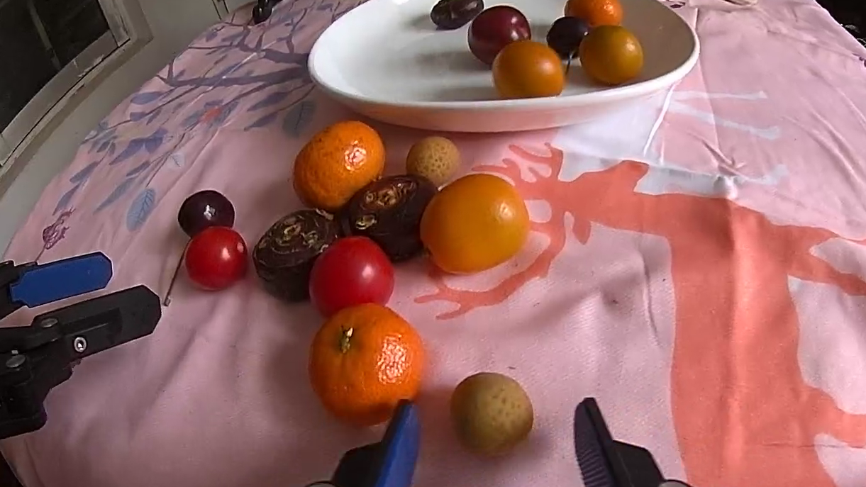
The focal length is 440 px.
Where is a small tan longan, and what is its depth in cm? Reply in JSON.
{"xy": [492, 412], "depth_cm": 11.8}
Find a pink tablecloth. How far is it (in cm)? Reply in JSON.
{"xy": [753, 291], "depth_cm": 15.3}
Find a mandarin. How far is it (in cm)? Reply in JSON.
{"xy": [366, 362], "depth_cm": 12.4}
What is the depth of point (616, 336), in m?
0.15
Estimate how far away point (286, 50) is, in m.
0.33
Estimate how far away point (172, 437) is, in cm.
13.3
